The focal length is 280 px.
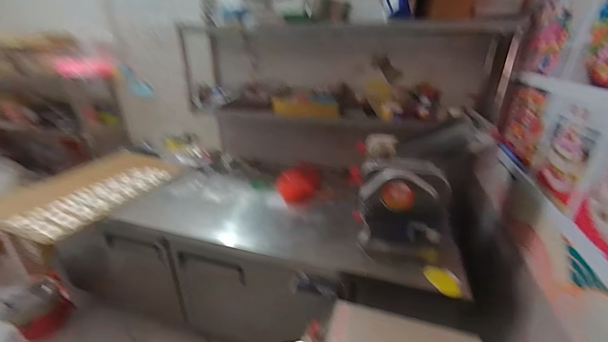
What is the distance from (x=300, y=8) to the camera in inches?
50.52

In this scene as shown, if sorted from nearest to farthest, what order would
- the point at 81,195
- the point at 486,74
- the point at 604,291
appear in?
the point at 604,291
the point at 486,74
the point at 81,195

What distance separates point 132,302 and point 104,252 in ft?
1.061

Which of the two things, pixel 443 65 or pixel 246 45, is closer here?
pixel 443 65

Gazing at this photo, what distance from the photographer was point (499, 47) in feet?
4.050

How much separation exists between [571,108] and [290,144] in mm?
1216

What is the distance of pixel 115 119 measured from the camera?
2.250 meters

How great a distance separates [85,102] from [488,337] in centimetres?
284.3

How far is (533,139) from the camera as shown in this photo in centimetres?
90.3

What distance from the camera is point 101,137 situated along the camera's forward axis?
2.283m

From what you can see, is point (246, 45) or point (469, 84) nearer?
point (469, 84)

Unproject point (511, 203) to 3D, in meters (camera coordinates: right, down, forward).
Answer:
(0.751, 0.119, 1.009)

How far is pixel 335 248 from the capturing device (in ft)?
3.918

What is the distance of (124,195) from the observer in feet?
4.901

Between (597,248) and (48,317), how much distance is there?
2387 millimetres

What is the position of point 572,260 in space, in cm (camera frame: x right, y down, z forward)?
(62.3, 20.9, 64.9)

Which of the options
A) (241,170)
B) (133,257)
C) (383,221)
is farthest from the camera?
(241,170)

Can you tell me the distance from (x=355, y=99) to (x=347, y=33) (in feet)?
1.483

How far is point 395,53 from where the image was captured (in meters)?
1.557

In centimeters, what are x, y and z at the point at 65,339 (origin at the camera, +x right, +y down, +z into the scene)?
(-131.2, 92.4, 153.5)

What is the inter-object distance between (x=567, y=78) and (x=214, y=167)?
5.421 ft

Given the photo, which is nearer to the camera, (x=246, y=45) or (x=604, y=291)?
(x=604, y=291)

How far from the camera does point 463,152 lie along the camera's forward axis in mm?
1179
